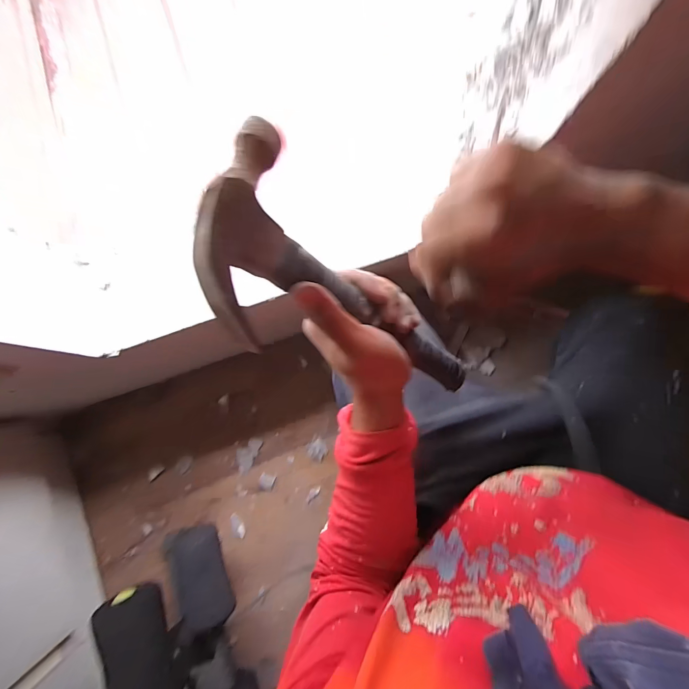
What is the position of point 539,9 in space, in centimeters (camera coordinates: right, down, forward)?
(16.6, -28.6, 29.8)

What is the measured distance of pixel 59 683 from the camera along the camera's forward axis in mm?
577

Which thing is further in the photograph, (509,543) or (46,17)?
(46,17)

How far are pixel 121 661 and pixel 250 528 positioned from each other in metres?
0.324

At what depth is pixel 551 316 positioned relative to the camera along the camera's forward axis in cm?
78.7

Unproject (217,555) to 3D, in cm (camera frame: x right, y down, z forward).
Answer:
(-22.4, 37.2, 61.7)

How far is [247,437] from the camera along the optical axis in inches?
31.38

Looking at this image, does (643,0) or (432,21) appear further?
(432,21)

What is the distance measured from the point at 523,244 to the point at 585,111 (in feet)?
3.603

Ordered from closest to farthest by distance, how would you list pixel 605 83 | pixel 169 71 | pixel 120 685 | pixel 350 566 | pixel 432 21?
1. pixel 350 566
2. pixel 120 685
3. pixel 605 83
4. pixel 432 21
5. pixel 169 71

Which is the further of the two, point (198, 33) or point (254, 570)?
point (198, 33)

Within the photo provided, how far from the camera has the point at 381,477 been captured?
344 millimetres

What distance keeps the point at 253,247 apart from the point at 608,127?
121.7 centimetres

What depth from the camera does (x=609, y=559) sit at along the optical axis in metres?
0.252

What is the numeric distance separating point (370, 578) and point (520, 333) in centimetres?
63.0

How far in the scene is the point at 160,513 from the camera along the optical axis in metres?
0.763

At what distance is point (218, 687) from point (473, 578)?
0.605m

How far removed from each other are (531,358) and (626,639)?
2.273 feet

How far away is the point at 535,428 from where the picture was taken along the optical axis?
462 millimetres

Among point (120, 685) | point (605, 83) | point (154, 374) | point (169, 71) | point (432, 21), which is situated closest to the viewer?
point (120, 685)

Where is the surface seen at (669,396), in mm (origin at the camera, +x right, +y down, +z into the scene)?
(467, 75, 503)

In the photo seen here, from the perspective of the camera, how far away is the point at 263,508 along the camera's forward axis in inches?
30.54

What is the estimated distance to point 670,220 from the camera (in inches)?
8.21
